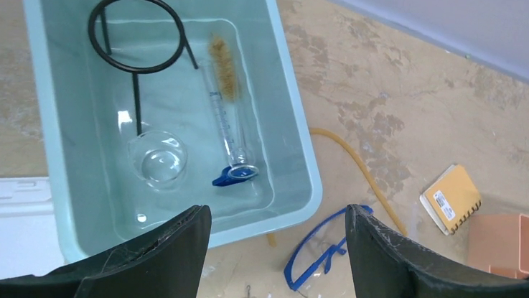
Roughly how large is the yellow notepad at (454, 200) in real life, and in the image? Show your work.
Actual span: about 8.5 cm
Opposite edges: (435, 180), (469, 216)
Apparent span = sqrt((469 - 435)^2 + (216 - 180)^2) = 50 px
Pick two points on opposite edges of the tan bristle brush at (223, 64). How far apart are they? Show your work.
Actual span: about 9.0 cm
Opposite edges: (215, 36), (233, 99)
Apparent span = sqrt((233 - 215)^2 + (99 - 36)^2) = 66 px
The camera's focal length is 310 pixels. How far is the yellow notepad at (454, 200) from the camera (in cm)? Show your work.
Depth = focal length * actual span / apparent span = 310 * 8.5 / 50 = 52.7 cm
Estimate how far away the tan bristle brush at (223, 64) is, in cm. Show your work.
Depth = focal length * actual span / apparent span = 310 * 9.0 / 66 = 42.3 cm
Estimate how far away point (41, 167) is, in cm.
34.1
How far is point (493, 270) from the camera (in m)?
0.48
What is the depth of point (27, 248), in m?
0.31
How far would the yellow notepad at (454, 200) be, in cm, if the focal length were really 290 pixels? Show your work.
Depth = focal length * actual span / apparent span = 290 * 8.5 / 50 = 49.3 cm
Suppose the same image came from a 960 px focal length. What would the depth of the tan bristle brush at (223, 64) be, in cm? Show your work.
Depth = focal length * actual span / apparent span = 960 * 9.0 / 66 = 130.9 cm
